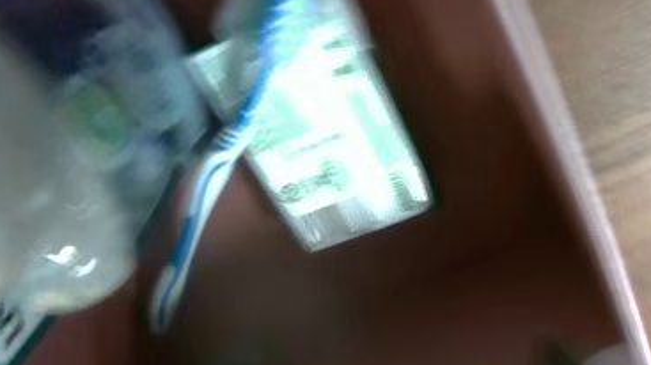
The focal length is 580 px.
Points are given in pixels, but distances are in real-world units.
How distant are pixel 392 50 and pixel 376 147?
0.038 m

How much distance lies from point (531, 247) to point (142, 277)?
6.63 inches

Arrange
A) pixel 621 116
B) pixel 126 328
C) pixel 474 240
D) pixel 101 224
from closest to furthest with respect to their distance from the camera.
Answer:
pixel 101 224 < pixel 621 116 < pixel 474 240 < pixel 126 328

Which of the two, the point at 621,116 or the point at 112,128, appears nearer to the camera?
the point at 112,128

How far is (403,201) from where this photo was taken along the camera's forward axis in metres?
0.210

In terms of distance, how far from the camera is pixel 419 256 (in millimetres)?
246

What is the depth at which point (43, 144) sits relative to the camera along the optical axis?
123 mm

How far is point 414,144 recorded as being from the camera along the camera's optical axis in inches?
8.85

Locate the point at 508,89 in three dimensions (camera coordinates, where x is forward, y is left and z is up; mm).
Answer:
(212, -70, 35)

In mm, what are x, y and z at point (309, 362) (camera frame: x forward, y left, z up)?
(250, 6, -76)

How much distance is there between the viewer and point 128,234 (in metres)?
0.146

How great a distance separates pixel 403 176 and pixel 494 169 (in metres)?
0.044

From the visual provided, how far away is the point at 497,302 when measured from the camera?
0.216 metres

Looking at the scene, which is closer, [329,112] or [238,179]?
[329,112]

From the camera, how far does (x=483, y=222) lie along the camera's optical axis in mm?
236

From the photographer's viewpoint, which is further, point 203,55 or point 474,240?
point 474,240

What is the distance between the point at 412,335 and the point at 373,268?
0.036 m

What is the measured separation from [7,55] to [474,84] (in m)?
0.151

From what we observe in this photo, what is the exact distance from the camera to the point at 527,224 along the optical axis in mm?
234

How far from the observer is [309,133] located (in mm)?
201

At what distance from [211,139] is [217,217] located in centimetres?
5.2

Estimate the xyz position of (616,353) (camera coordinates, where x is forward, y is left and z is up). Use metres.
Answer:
(0.164, -0.086, -0.051)

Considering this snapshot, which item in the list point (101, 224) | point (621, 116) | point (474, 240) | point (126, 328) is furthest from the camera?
point (126, 328)
